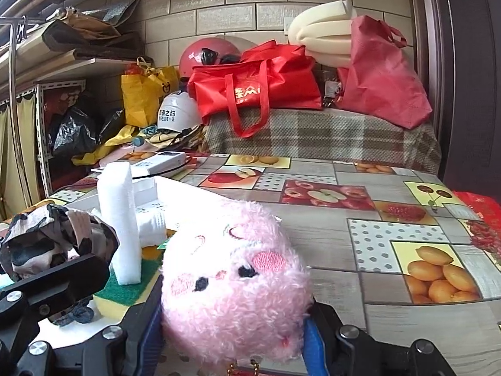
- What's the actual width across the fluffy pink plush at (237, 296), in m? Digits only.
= 0.053
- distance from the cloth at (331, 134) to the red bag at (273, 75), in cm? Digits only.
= 23.4
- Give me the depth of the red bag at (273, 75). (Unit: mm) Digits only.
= 679
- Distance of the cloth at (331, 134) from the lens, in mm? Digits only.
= 702
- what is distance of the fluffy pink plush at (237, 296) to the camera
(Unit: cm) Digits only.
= 8.2
